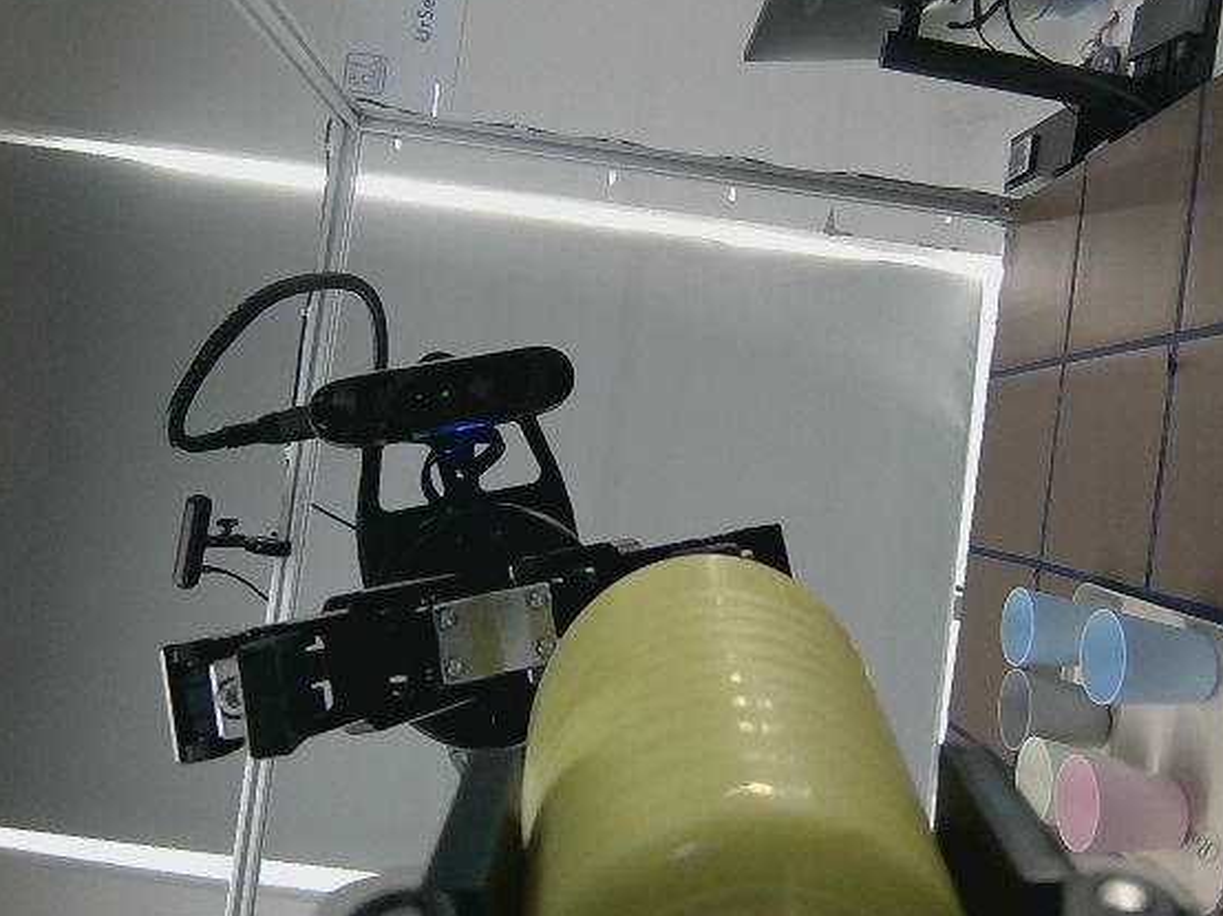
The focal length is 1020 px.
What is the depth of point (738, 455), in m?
2.107
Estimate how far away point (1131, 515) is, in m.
0.985
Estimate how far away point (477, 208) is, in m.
2.087
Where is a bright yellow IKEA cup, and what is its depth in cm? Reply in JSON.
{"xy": [720, 804], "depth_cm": 11.3}
